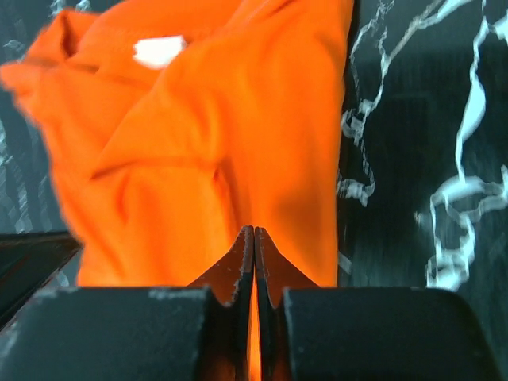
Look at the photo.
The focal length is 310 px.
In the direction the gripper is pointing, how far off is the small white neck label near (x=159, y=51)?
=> 0.084 metres.
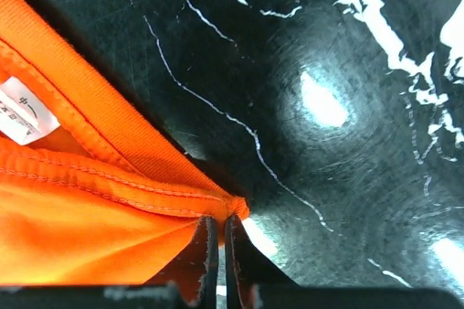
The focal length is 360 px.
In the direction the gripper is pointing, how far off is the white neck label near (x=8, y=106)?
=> 0.028 metres.
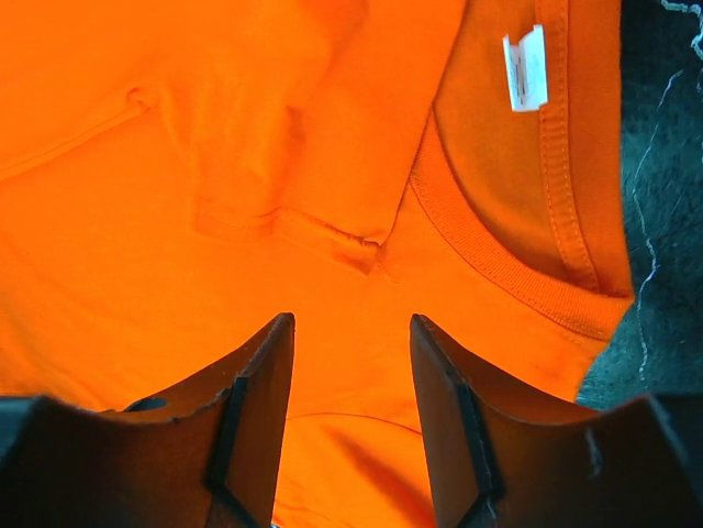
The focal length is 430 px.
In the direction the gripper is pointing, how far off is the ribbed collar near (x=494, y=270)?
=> 0.049 metres.
